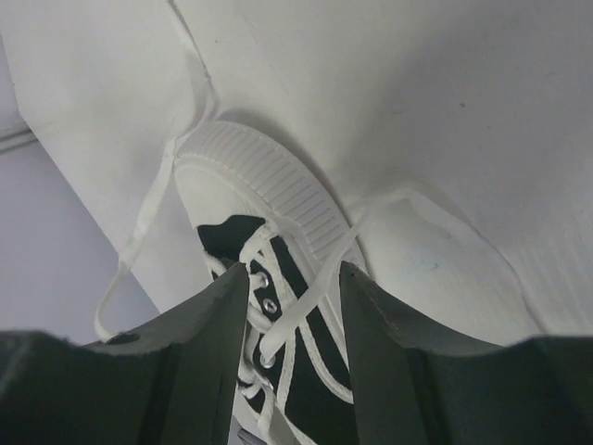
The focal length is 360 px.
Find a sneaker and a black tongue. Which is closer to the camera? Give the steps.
Sneaker: pixel (260, 212), depth: about 17.3 cm
Black tongue: pixel (223, 240), depth: about 20.4 cm
Depths: 17.3 < 20.4
Answer: sneaker
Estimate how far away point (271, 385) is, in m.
0.192
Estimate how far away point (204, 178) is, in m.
0.188
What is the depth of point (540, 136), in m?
0.113
